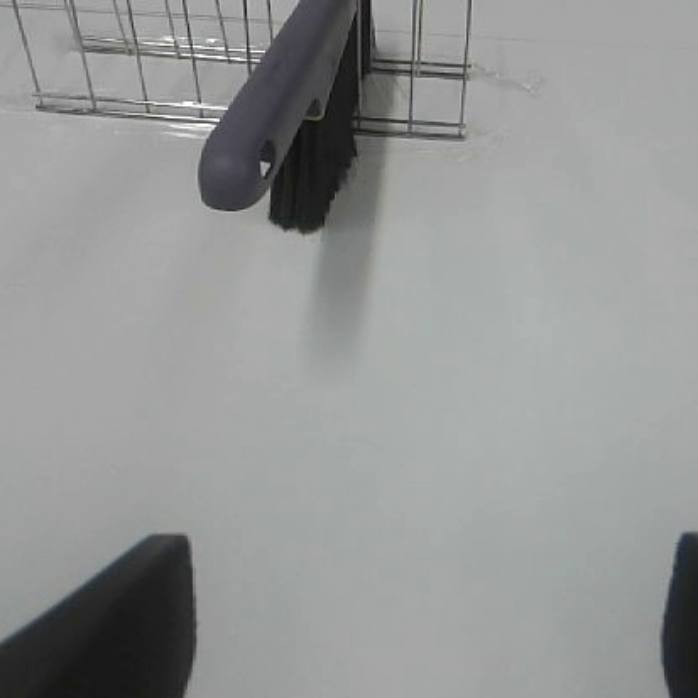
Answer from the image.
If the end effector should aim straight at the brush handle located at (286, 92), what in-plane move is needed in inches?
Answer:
left by 2.4, up by 2.2
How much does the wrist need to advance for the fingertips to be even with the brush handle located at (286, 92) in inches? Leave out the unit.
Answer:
12.4
